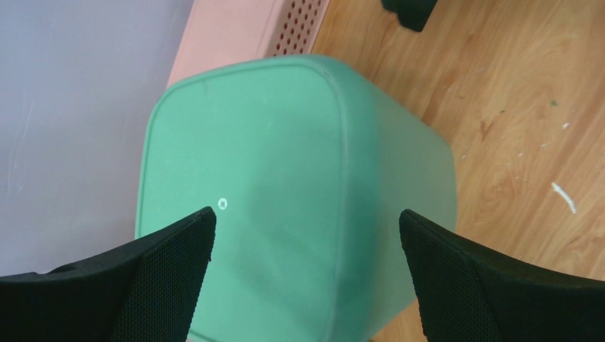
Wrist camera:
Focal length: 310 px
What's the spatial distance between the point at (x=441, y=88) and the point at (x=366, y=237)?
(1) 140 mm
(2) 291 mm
2
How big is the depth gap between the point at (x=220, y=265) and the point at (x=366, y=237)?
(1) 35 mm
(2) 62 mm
1
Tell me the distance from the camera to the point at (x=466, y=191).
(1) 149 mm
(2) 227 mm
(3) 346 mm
3
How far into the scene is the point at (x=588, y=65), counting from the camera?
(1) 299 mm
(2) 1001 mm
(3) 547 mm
1
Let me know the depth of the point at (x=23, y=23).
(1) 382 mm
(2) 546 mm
1
